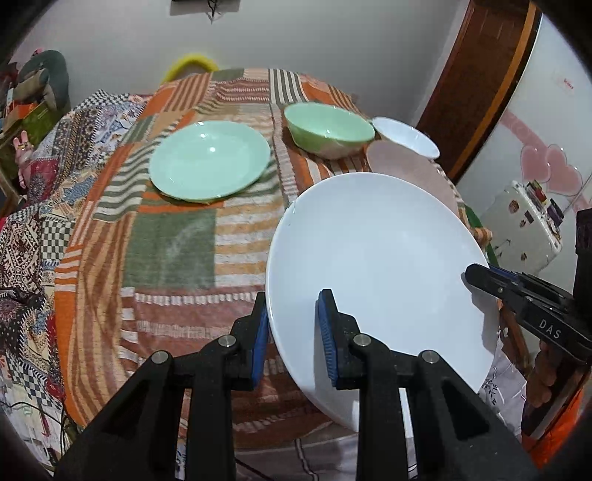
**Question:** Which one is more in the foreground, pixel x=478, y=205 or pixel x=238, y=193? Answer in JSON.
**Answer:** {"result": "pixel x=238, y=193"}

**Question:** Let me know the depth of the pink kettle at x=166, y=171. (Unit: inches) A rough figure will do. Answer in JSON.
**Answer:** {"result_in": null}

**Question:** Check whether the distance from the camera to pixel x=276, y=302 is below 9 in. Answer in JSON.
**Answer:** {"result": true}

**Question:** Does the tilted white plate at x=377, y=266 sit beyond the 12 in mark from the camera? Answer in JSON.
**Answer:** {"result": false}

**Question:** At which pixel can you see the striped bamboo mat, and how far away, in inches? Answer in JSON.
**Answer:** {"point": null, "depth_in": null}

